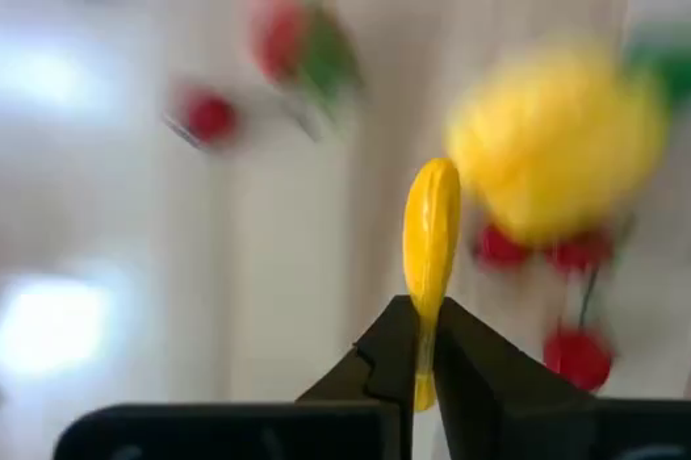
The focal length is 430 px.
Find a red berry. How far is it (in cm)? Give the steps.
Location: (578, 255)
Edge pixels: (553, 266), (612, 242)
Span in the image = √((612 - 553)² + (266 - 242)²) = 64 px
Real span ≈ 2.0 cm
Distance = focal length × real span / span in the image = 430 × 2.0 / 64 = 13.4 cm
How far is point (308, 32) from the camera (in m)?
0.129
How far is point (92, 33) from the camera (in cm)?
17.3
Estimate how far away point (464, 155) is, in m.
0.122
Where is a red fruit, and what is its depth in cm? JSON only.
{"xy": [578, 355], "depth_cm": 15.3}
